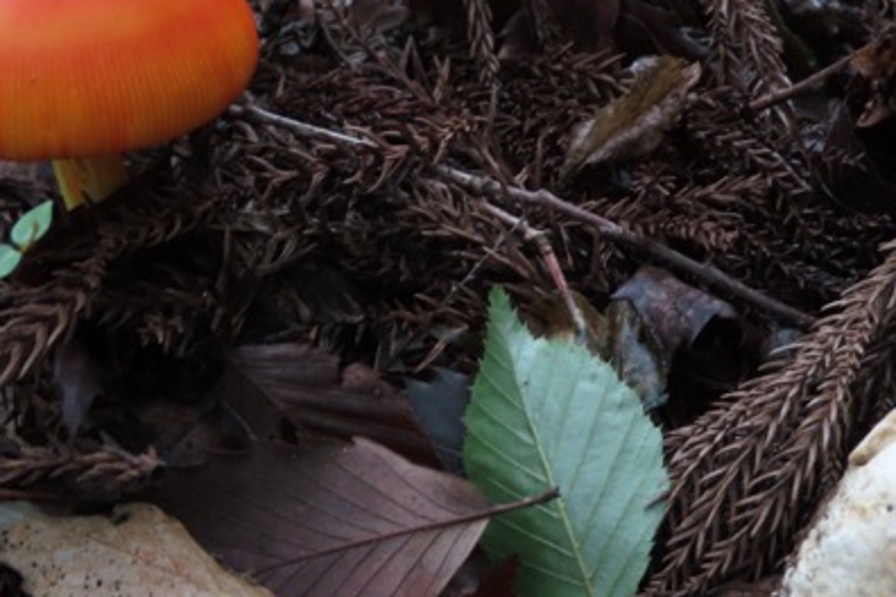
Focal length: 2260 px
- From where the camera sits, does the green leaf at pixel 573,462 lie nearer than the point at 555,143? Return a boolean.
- true
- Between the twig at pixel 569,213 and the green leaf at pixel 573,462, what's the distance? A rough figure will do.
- 6 centimeters
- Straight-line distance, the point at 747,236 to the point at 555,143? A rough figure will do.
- 5 centimeters
